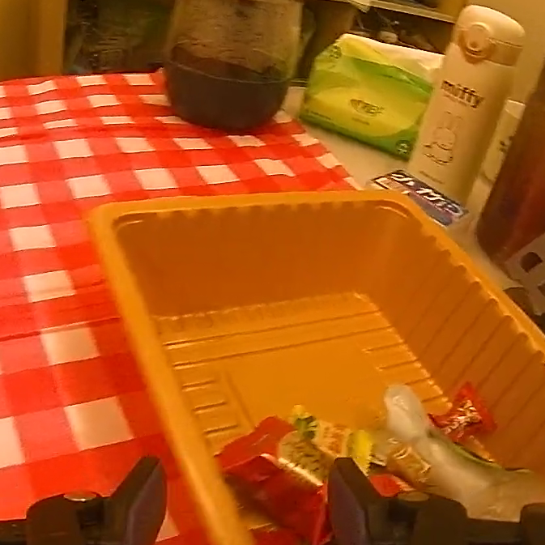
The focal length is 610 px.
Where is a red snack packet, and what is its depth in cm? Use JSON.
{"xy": [272, 466], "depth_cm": 25.7}
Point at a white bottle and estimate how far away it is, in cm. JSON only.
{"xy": [474, 78], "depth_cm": 46.5}
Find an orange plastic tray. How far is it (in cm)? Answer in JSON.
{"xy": [258, 305], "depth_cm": 37.8}
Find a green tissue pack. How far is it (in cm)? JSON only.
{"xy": [367, 90], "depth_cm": 59.4}
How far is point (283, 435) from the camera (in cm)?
27.3
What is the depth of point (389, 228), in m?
0.391
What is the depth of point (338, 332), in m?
0.376
